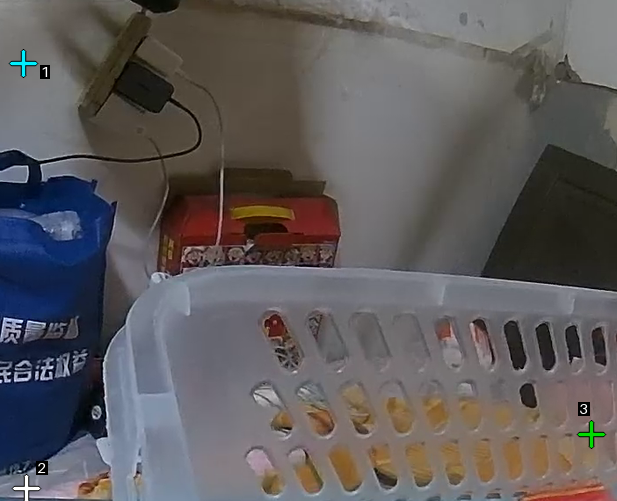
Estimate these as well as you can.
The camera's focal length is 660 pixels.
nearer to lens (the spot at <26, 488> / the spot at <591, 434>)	the spot at <591, 434>
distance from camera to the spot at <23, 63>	0.70 m
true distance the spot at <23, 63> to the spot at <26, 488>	0.51 m
